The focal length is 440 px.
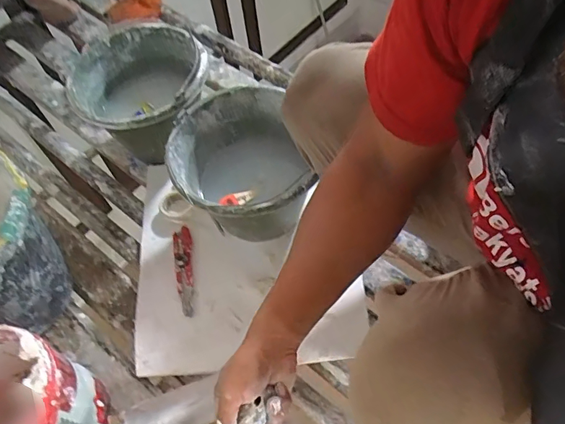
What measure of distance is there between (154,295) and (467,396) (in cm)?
57.4

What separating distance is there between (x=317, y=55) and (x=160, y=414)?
52.7 centimetres

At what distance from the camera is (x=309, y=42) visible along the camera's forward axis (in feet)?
8.937

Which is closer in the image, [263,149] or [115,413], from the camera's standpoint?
[115,413]

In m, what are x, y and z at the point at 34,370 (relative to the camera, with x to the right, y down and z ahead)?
(-0.293, 0.188, 0.505)

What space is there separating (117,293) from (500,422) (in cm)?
65.8

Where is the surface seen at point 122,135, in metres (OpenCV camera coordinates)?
(-0.272, -0.125, 0.777)

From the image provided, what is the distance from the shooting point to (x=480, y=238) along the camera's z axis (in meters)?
0.340

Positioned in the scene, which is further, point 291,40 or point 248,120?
point 291,40

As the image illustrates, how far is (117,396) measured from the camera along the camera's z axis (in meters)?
0.676

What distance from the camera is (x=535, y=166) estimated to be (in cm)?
23.4

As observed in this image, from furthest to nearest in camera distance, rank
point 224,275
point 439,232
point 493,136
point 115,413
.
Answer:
point 224,275 > point 115,413 > point 439,232 > point 493,136

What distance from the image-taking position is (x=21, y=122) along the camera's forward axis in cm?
101.9

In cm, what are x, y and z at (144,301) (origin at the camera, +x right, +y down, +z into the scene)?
(-23.1, 15.2, 73.2)

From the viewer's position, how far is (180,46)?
0.866 m

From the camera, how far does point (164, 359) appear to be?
0.670 meters

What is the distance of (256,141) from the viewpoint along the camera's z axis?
82.3cm

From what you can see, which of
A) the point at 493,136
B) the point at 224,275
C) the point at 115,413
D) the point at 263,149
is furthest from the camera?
the point at 263,149

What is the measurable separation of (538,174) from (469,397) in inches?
5.69

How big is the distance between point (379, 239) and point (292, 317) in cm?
12.5

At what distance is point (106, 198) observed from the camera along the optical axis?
89.9 cm

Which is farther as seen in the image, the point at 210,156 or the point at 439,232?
the point at 210,156

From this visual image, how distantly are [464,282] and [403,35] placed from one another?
7.58 inches
